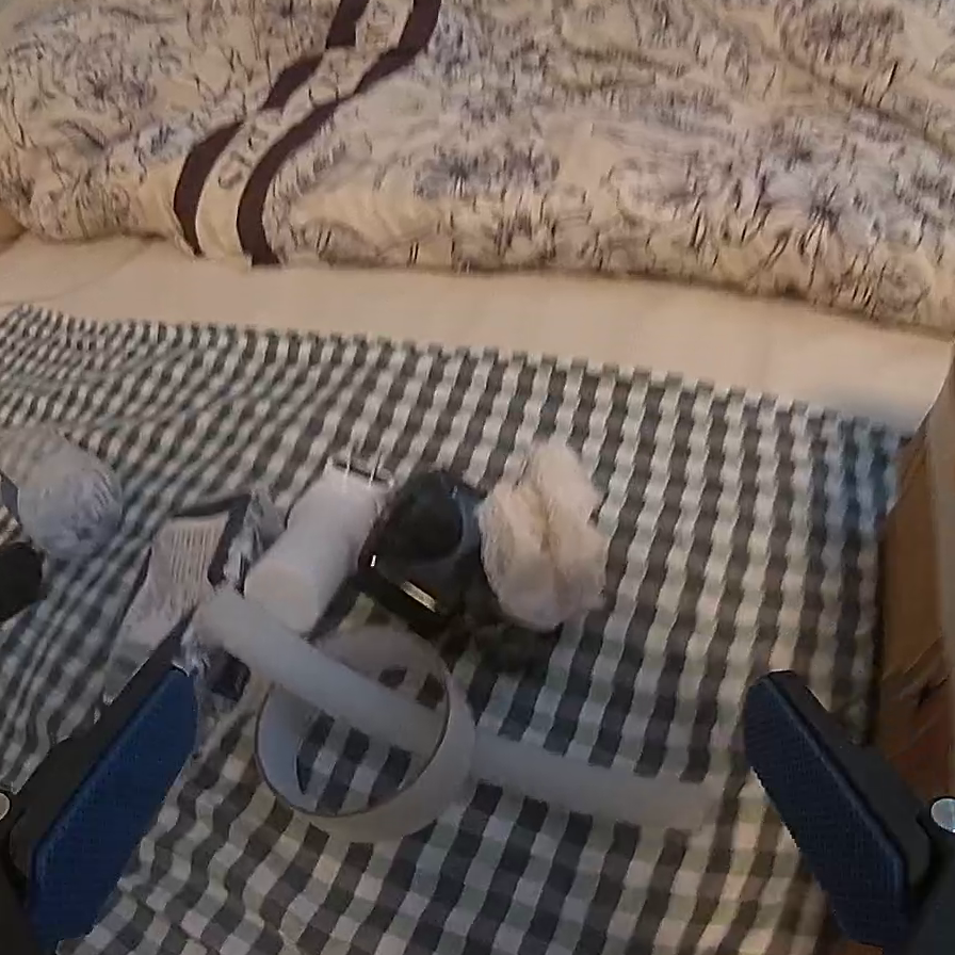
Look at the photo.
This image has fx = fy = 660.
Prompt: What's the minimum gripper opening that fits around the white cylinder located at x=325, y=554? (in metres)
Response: Approx. 0.035 metres.

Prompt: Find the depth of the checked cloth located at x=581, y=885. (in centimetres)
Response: Approx. 20.2 centimetres.

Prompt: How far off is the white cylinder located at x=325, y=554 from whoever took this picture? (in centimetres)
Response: Approx. 26.8 centimetres.

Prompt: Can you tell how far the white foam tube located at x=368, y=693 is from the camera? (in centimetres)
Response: Approx. 24.4 centimetres.

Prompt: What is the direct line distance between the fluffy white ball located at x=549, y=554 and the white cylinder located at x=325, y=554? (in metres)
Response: Approx. 0.092 metres.

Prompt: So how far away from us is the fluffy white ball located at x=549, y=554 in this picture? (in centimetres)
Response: Approx. 25.1 centimetres.

